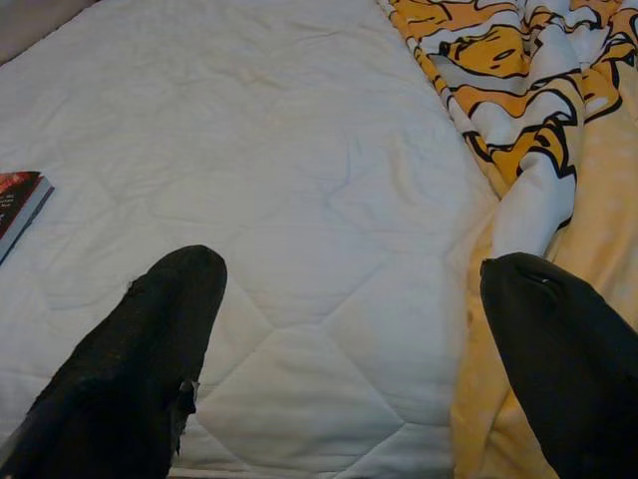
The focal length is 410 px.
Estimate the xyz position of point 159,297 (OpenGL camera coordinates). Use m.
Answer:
(-0.029, -0.010, -0.072)

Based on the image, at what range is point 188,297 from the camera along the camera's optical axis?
0.255 feet

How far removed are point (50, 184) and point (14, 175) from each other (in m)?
0.038

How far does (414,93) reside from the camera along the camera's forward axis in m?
0.498

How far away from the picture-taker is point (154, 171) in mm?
453

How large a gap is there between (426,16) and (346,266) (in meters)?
0.519

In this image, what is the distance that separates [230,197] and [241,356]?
0.550ft

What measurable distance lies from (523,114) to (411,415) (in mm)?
307

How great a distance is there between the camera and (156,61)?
2.267 ft

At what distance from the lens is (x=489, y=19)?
0.576 metres

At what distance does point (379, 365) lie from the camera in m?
0.290

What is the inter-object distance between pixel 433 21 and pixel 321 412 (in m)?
0.599

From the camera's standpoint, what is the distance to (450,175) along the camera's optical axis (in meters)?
0.387

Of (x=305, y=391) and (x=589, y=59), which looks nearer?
(x=305, y=391)

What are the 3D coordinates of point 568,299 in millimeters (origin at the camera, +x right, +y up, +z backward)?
(44, -11, -73)

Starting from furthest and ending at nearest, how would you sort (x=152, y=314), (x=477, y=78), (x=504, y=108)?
(x=477, y=78) > (x=504, y=108) > (x=152, y=314)

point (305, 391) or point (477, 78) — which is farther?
point (477, 78)

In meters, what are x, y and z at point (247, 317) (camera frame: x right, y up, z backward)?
(-0.058, -0.061, -0.315)

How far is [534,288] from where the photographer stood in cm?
8.0

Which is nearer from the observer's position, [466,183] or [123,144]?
[466,183]

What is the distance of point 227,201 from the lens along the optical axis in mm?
401

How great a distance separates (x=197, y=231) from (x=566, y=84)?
35.5cm

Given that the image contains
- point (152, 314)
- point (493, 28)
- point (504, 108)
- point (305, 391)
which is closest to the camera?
point (152, 314)
